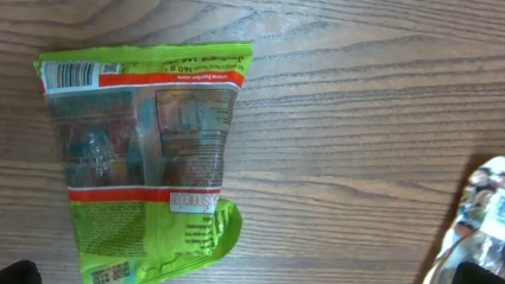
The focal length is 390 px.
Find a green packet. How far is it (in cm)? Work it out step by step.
Location: (140, 100)
Opposite edges: (141, 47), (190, 271)
Apparent size = sqrt((190 - 141)**2 + (271 - 47)**2) = 229 px
Real size ~ 15.4 cm
Distance = focal length * real size / apparent size = 390 * 15.4 / 229 = 26.2 cm
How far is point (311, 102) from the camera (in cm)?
29.9
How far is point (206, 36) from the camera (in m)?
0.28
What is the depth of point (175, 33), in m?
0.27
